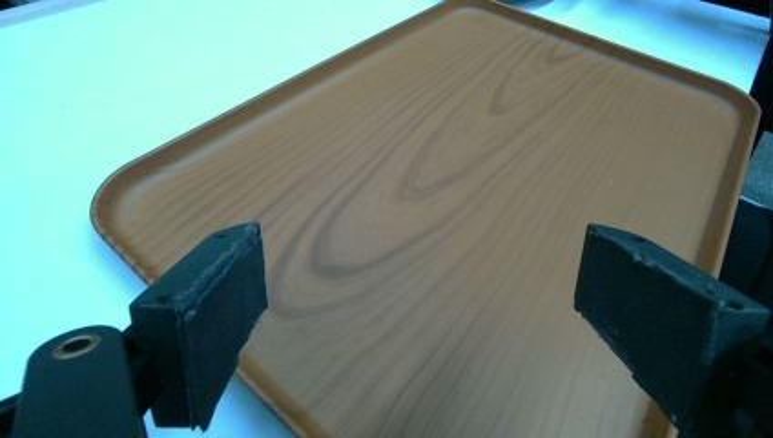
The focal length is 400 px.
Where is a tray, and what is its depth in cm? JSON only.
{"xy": [438, 183], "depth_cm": 23.3}
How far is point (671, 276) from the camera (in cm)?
7.3
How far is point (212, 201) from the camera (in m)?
0.214
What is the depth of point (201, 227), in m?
0.203
